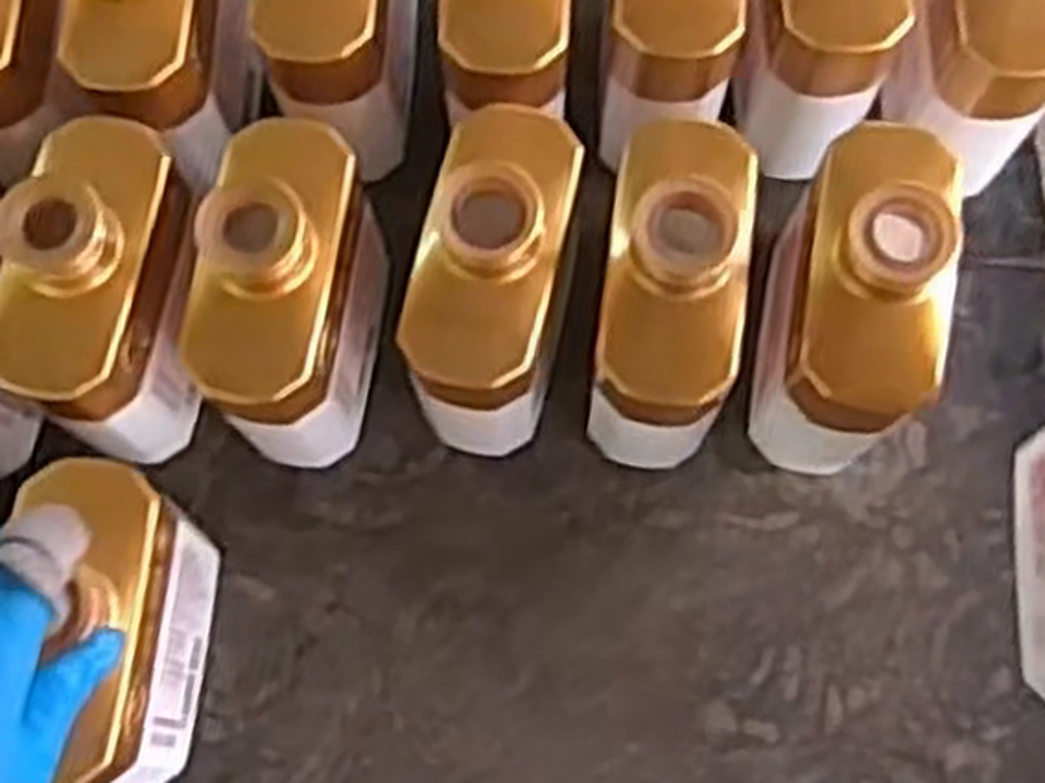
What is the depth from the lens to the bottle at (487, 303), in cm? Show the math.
Edges: (516, 107), (453, 451)
Physical size across the view ≈ 14.4 cm
Size in the image = sqrt((516 - 453)^2 + (451 - 107)^2) = 350 px
Focal length ≈ 1390 px
Depth = focal length * physical size / size in the image = 1390 * 14.4 / 350 = 57.2 cm
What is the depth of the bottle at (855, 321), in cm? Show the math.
Edges: (885, 123), (826, 476)
Physical size across the view ≈ 14.5 cm
Size in the image = sqrt((885 - 826)^2 + (476 - 123)^2) = 358 px
Depth = focal length * physical size / size in the image = 1390 * 14.5 / 358 = 56.3 cm
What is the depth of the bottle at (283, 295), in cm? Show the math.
Edges: (310, 120), (260, 455)
Physical size across the view ≈ 14.0 cm
Size in the image = sqrt((310 - 260)^2 + (455 - 120)^2) = 339 px
Depth = focal length * physical size / size in the image = 1390 * 14.0 / 339 = 57.4 cm
